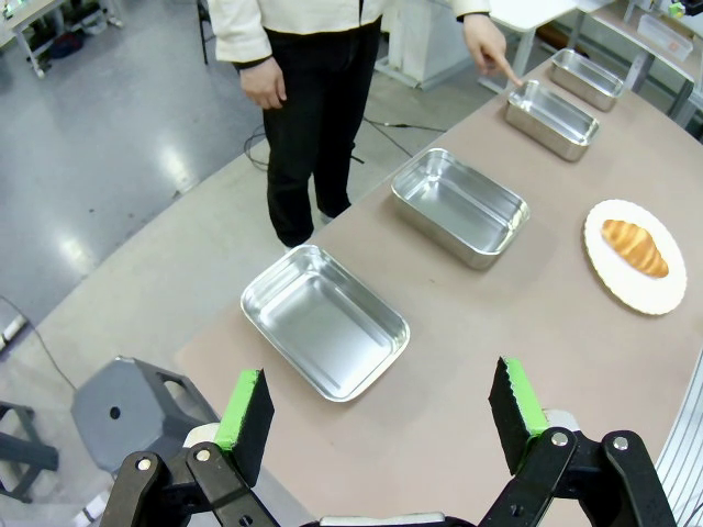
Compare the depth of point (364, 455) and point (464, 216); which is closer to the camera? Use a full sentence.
Of point (364, 455) and point (464, 216), the one in front from the camera's view is point (364, 455).
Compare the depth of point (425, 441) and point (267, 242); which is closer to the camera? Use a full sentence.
Of point (425, 441) and point (267, 242), the one in front from the camera's view is point (425, 441).
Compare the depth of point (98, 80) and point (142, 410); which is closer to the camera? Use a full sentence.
Of point (98, 80) and point (142, 410), the one in front from the camera's view is point (142, 410).
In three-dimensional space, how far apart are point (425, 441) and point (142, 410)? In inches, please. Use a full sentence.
A straight line from point (425, 441) to point (142, 410) would be 30.0 in long.
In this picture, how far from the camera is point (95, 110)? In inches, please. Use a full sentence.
The distance between the lens and point (95, 110) is 87.7 in.
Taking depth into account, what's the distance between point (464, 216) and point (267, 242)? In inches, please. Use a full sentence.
The 3D distance between point (464, 216) and point (267, 242) comes to 47.4 in.
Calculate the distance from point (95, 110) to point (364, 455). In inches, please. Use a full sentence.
The Euclidean distance from point (95, 110) to point (364, 455) measures 113.3 in.
